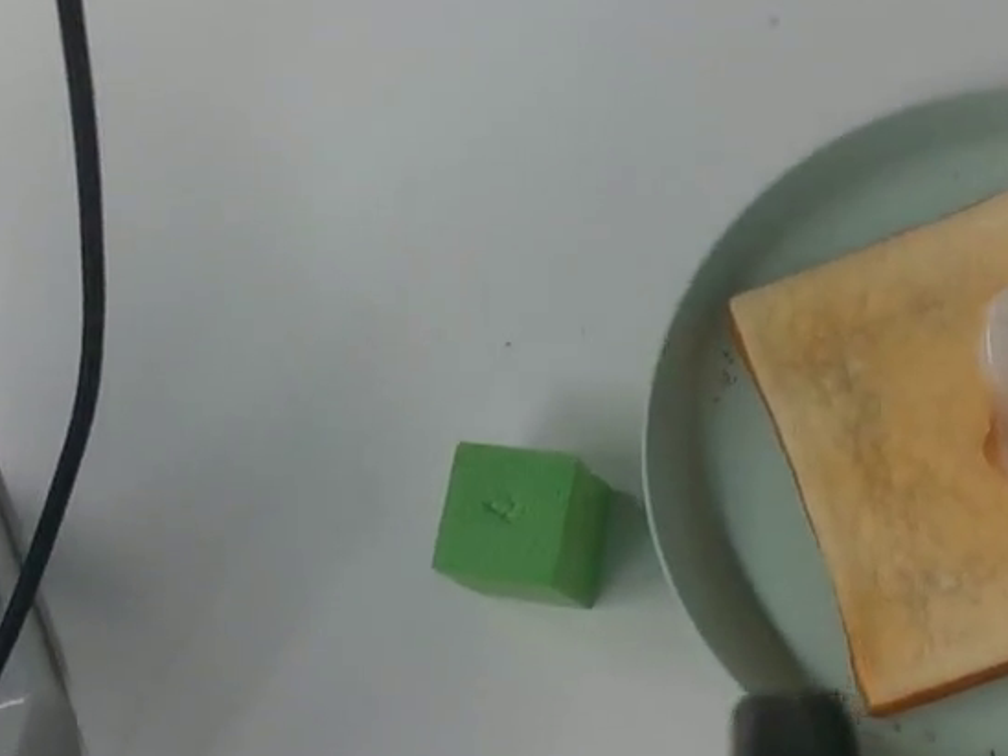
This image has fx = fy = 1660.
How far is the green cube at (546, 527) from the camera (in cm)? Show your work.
Physical size ~ 4.8 cm
Opposite edges: (441, 510), (612, 538)
Size in pixels = sqrt((612 - 441)**2 + (538 - 510)**2) = 173 px
Distance = focal length * physical size / size in pixels = 1660 * 4.8 / 173 = 46.1 cm
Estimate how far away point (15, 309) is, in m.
0.54
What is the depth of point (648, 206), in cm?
48.0
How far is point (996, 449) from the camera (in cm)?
40.4
